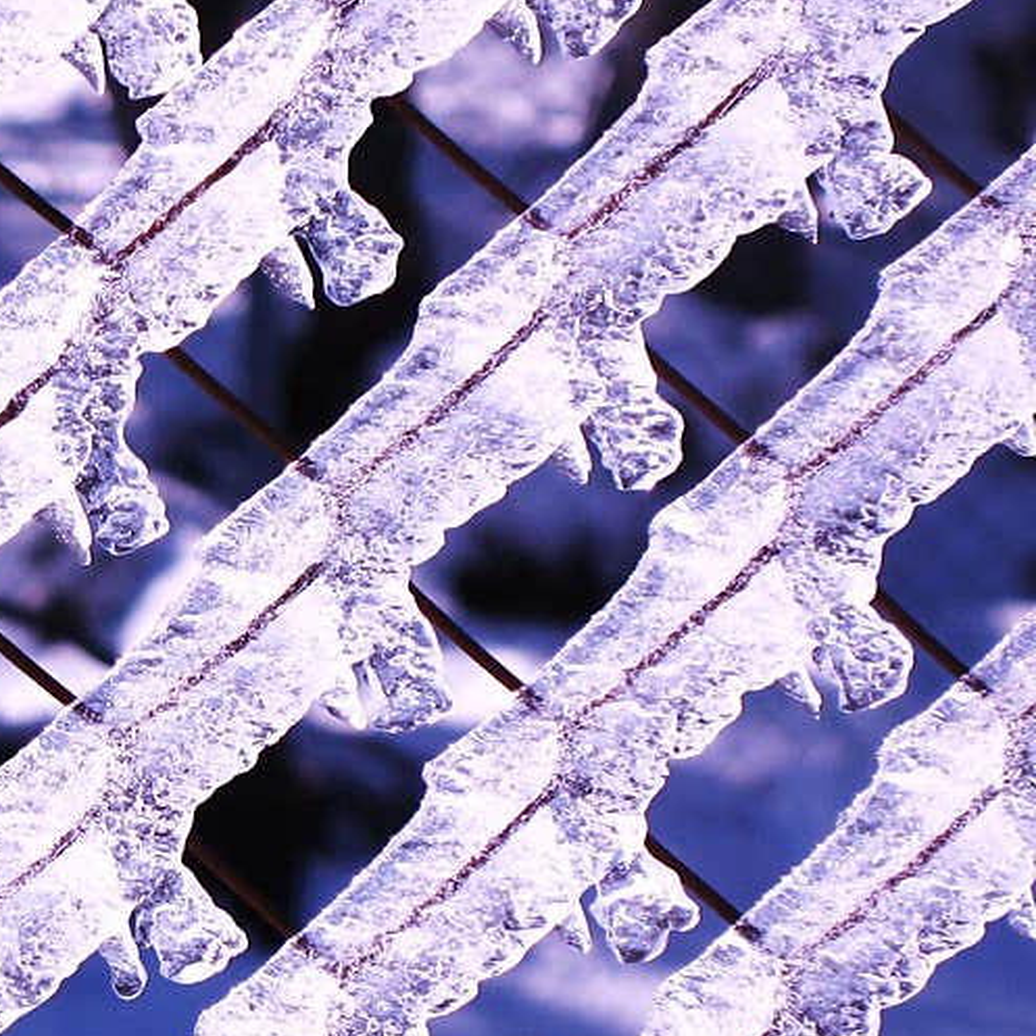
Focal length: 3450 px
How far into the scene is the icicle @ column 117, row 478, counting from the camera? The icicle @ column 117, row 478 has a depth from the camera of 0.731 metres.
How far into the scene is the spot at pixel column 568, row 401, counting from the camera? The spot at pixel column 568, row 401 has a depth from the camera of 0.737 metres.
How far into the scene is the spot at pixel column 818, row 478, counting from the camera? The spot at pixel column 818, row 478 has a depth from the camera of 0.745 metres.
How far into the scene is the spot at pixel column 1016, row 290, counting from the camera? The spot at pixel column 1016, row 290 has a depth from the camera of 0.748 metres.
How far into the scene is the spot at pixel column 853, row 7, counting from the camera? The spot at pixel column 853, row 7 has a depth from the camera of 0.740 metres.
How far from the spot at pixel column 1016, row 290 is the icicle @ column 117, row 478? The distance separating the icicle @ column 117, row 478 and the spot at pixel column 1016, row 290 is roughly 0.200 metres.
